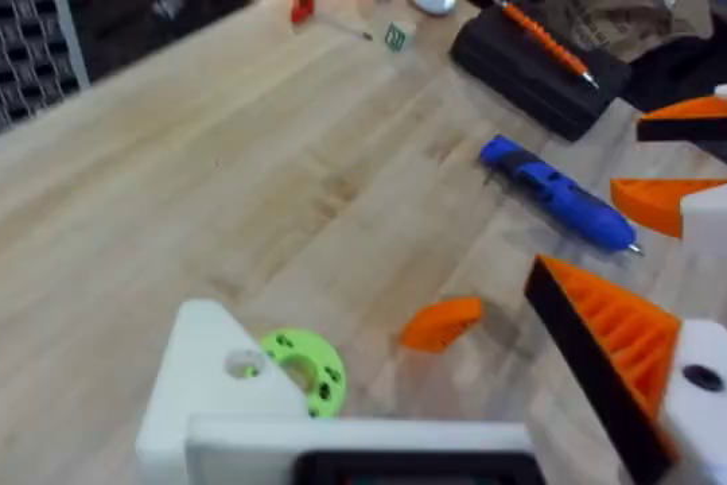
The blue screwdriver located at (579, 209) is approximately 4.6cm in width.
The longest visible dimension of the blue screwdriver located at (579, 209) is 23.5cm.
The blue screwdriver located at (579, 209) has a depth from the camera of 58.6cm.
